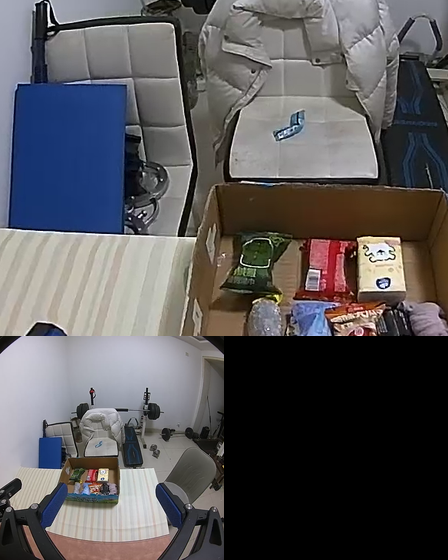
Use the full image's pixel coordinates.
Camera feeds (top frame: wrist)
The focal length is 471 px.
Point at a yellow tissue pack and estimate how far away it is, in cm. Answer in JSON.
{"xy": [380, 268], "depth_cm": 61.1}
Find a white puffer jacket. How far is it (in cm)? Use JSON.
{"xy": [366, 36], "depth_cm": 133.4}
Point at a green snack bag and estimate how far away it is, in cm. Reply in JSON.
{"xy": [255, 261], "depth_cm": 62.9}
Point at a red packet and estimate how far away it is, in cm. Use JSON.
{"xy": [326, 266], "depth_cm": 63.7}
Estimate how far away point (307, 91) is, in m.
1.491
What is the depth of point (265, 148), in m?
1.342
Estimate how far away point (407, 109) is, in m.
1.826
